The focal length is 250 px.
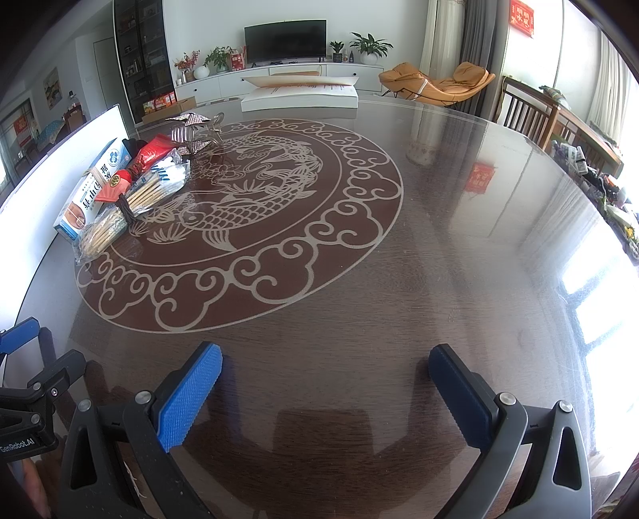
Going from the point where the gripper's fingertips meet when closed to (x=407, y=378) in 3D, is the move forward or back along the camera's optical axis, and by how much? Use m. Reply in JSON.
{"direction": "back", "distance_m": 0.025}

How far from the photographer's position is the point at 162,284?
0.443 feet

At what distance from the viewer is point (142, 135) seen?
352 millimetres

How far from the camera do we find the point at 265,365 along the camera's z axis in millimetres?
109

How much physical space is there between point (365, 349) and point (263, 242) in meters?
0.092

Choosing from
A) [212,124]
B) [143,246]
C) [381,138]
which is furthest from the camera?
[381,138]

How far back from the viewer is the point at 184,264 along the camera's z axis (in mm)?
145

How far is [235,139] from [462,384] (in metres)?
0.329

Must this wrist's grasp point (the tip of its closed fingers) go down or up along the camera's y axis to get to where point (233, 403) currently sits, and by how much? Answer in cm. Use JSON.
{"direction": "down", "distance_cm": 2.3}

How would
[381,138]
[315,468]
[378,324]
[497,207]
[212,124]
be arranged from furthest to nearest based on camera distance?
[381,138]
[212,124]
[497,207]
[378,324]
[315,468]

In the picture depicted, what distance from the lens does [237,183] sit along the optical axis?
0.199m

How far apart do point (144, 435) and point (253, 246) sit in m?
0.126

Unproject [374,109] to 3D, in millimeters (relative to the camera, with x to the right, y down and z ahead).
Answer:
(86, -278, 343)

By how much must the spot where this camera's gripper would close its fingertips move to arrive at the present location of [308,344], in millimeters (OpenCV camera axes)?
(-8, -2, -13)

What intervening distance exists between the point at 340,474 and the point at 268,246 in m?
0.133

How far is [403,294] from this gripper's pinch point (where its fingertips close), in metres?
0.050

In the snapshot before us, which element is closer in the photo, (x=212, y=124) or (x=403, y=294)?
(x=403, y=294)

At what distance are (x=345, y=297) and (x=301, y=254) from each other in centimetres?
3.9

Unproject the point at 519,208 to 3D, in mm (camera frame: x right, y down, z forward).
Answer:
(208, -69, 192)

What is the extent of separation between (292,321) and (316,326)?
1.3cm

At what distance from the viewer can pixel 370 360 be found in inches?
4.36

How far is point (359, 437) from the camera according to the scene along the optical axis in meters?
0.089

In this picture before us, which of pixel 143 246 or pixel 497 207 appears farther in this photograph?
pixel 497 207

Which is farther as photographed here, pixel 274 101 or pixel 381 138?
pixel 274 101

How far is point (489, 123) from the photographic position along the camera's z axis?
0.398 m

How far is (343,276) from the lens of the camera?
140 millimetres

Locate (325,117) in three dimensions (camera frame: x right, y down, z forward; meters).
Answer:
(0.003, -0.228, 0.307)
